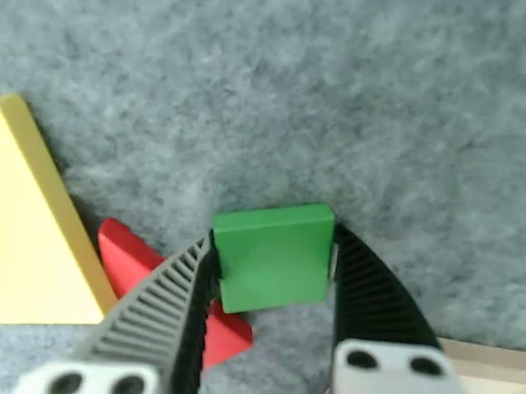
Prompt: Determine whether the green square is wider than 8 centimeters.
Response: No.

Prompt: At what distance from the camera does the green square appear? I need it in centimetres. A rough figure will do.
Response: Looks like 11 centimeters.

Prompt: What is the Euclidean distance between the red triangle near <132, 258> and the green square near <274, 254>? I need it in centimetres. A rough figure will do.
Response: I get 4 centimeters.

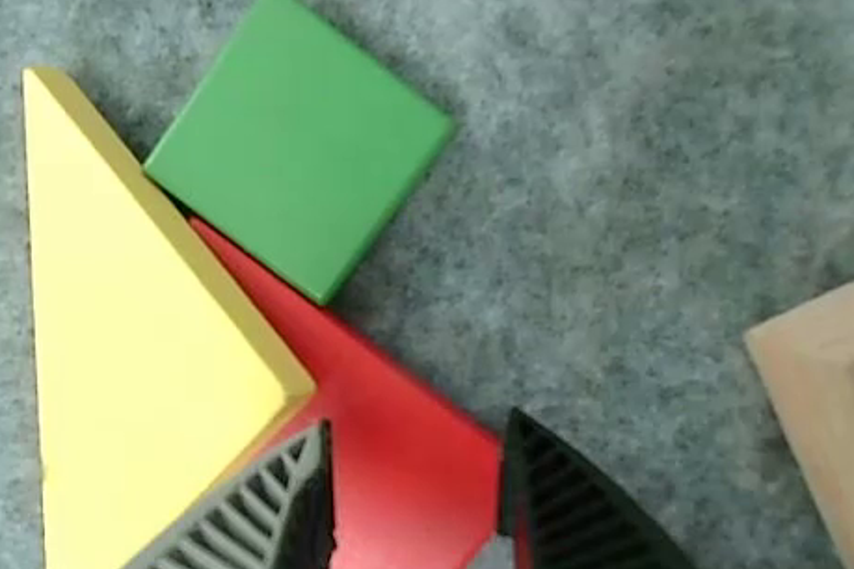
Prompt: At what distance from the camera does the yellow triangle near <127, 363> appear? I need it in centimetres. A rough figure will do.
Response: Looks like 13 centimeters.

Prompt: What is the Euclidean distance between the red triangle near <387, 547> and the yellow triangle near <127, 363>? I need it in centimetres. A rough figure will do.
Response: I get 5 centimeters.

